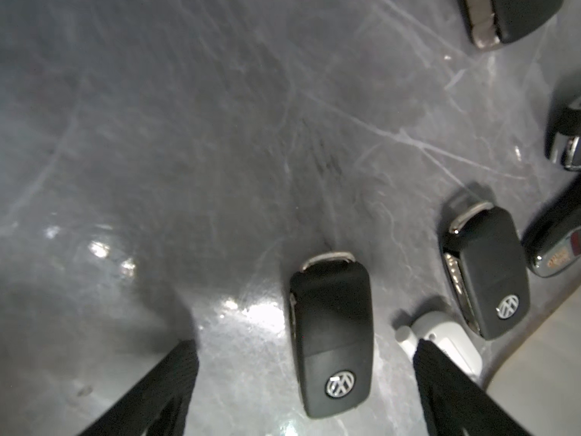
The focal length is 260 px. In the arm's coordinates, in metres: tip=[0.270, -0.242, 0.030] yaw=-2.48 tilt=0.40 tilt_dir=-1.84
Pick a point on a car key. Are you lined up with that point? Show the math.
Car key: pixel (329, 326)
Spot straight below the gripper: (308, 346)
Offset right in the image ≈ 0.009 m
Offset up in the image ≈ 0.006 m
Image right, in the arm's axes = (cos(yaw), sin(yaw)) = (cos(-2.48), sin(-2.48)) = (-0.789, -0.614)
Image up, in the arm's axes = (-sin(yaw), cos(yaw)) = (0.614, -0.789)
Move = offset right × image right + offset up × image up = 0.009 × (-0.789, -0.614) + 0.006 × (0.614, -0.789) = (-0.003, -0.010) m
New position = tip + move = (0.270, -0.242) + (-0.003, -0.010) = (0.267, -0.252) m
Length of the move = √((-0.003)² + (-0.010)²) = 0.010 m
Lined up (within 0.02 m)? 0.010 < 0.02, so yes
